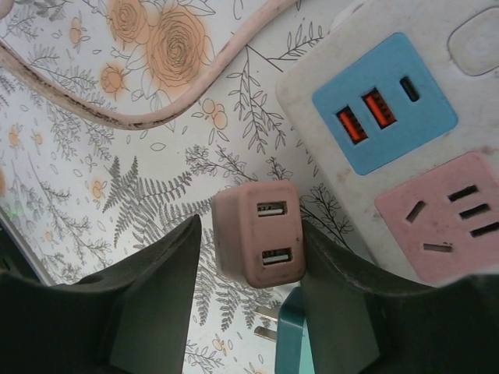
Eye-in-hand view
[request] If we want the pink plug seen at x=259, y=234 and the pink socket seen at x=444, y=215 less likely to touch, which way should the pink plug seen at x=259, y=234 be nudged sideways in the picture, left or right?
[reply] left
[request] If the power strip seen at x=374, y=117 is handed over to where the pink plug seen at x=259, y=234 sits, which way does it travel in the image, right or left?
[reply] left
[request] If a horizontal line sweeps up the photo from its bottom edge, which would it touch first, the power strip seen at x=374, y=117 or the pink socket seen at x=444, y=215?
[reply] the pink socket
